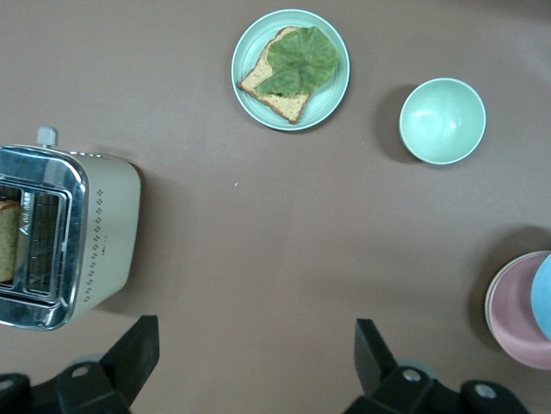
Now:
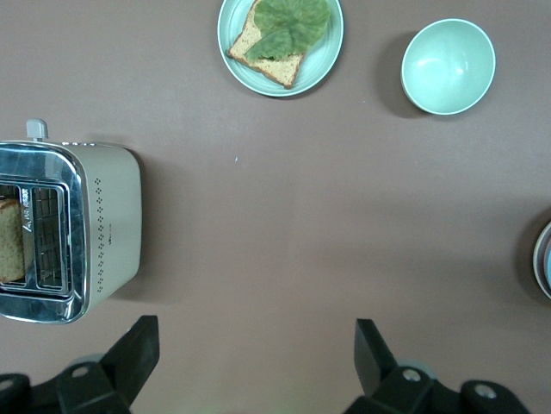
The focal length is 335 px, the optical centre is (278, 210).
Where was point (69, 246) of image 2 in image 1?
[63, 252]
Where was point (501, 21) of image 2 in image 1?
[492, 85]
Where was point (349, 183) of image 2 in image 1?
[341, 218]
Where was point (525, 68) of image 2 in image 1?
[512, 129]
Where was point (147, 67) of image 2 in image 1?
[161, 89]
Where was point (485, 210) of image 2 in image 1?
[469, 258]
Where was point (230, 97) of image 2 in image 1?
[236, 126]
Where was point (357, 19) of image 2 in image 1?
[363, 68]
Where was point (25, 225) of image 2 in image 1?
[22, 228]
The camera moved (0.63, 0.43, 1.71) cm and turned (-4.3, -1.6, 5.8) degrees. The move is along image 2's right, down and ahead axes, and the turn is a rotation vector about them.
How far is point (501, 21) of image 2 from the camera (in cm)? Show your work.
In image 1: (492, 85)
Lens distortion: small
With the camera's turn undone = (492, 85) rotated by (4.3, 1.6, -5.8) degrees = (497, 30)
Shift in y = 30 - 21 = 9 px, too small to triangulate
Estimated depth ≈ 52.1 cm
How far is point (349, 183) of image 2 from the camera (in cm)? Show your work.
In image 1: (341, 218)
Lens distortion: small
With the camera's turn undone = (341, 218) rotated by (4.3, 1.6, -5.8) degrees = (350, 186)
Shift in y = 186 - 183 = 3 px, too small to triangulate
Estimated depth ≈ 57.8 cm
